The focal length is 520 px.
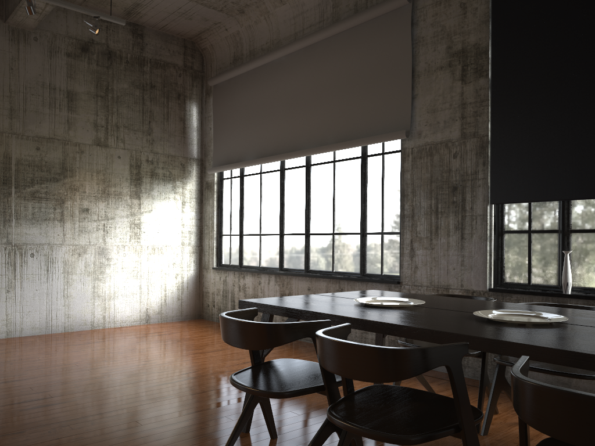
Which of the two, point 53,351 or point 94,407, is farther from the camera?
point 53,351

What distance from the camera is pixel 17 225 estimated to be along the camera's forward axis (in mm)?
7741

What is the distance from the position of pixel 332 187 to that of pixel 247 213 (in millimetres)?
2072

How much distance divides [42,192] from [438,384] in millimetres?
6422

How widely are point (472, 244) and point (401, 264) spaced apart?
98cm

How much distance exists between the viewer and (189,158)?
966cm

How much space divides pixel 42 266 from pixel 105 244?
1033mm

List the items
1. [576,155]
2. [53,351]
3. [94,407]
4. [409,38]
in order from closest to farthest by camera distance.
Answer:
[94,407] → [576,155] → [409,38] → [53,351]

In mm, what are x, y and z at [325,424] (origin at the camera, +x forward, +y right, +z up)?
(3063, 168, -1098)

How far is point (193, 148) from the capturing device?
9.71 metres

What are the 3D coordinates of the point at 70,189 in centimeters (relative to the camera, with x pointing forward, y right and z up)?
(825, -363, 81)

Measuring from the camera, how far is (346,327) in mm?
2920

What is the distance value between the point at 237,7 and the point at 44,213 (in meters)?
4.49

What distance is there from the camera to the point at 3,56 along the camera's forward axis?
762 centimetres

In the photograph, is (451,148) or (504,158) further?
(451,148)

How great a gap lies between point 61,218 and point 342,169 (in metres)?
4.51

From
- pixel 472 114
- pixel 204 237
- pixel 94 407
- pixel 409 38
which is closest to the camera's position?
pixel 94 407

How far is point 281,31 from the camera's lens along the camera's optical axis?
815 cm

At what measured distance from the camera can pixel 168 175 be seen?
30.7 ft

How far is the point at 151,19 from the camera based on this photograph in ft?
28.9

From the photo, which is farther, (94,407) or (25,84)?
(25,84)

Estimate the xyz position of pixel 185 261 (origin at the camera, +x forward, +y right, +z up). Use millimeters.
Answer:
(9594, -2094, -399)

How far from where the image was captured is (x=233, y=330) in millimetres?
3098
